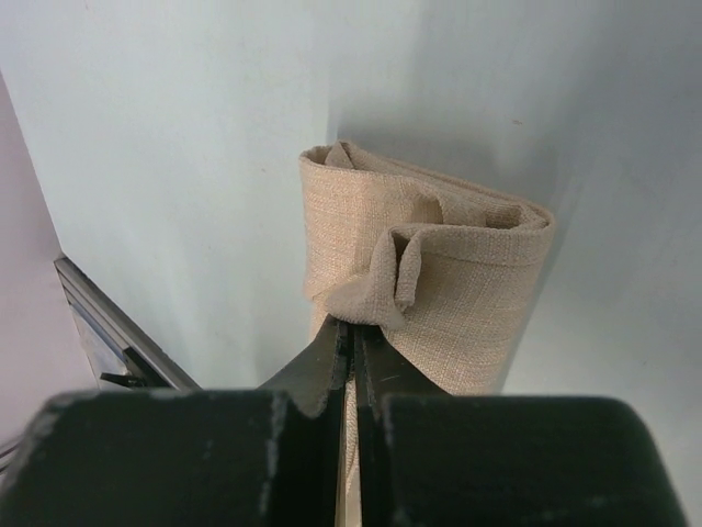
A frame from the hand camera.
Q: distance between the spot at pixel (449, 360) and the spot at pixel (622, 305)? Use centimeters. Answer in a sentence. It comes to 5.5 cm.
Please determine how far apart the spot at pixel (184, 307) and the spot at pixel (319, 215) are. Use centimeters. Tell me briefly. 23.9 cm
Depth-wise, the spot at pixel (357, 34) or the spot at pixel (622, 305): which comes first? Answer in a sentence. The spot at pixel (622, 305) sits closer.
Can you tell how far the spot at pixel (319, 215) is from the camera? Use centimeters. Tell me briefly. Roughly 16.1 cm.
Pick the farther one: the spot at pixel (449, 360) or the spot at pixel (184, 307). Tell me briefly. the spot at pixel (184, 307)
How far is the spot at pixel (357, 34) away from the spot at pixel (331, 112)? Use centimeters. Tell me briefly. Estimated: 3.1 cm.
Tell me which of the spot at pixel (601, 365) and the spot at pixel (331, 112) sits nearer to the lens. Answer in a sentence. The spot at pixel (601, 365) is closer to the camera.
